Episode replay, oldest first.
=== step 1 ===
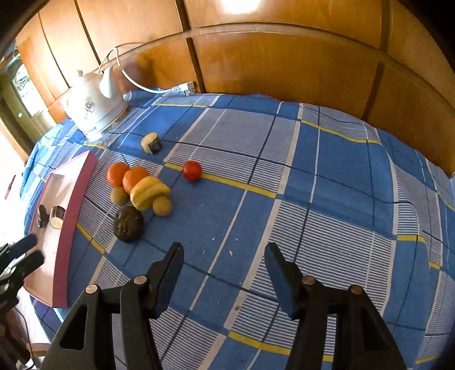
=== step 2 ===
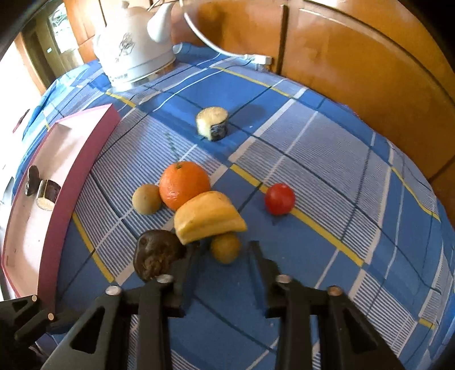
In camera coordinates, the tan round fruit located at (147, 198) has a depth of 13.2 centimeters.
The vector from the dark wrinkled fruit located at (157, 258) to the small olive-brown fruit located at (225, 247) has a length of 4.8 centimeters.
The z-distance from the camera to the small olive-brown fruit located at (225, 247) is 11.5 centimeters.
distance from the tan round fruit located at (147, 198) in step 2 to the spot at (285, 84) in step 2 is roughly 26.4 centimeters
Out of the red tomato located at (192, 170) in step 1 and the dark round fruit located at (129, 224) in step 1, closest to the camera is the dark round fruit.
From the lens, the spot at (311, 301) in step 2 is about 6.5 centimeters away.
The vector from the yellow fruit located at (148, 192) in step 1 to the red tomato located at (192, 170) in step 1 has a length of 6.0 centimeters.
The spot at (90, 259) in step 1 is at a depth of 18.0 centimeters.
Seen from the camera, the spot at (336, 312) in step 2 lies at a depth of 5.0 centimeters.
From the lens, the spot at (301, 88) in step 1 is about 27.5 centimeters away.
